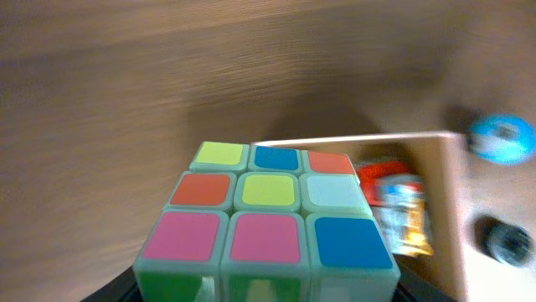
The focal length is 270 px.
For the blue ball to reach the cube at (265, 260), which depth direction relative to the camera is needed: farther or closer?

Closer

quick one: does the blue ball move right or left to get to the cube at (265, 260)?

Left

As seen in the frame, should the cube at (265, 260) be carried up or down to reach the blue ball?

Up

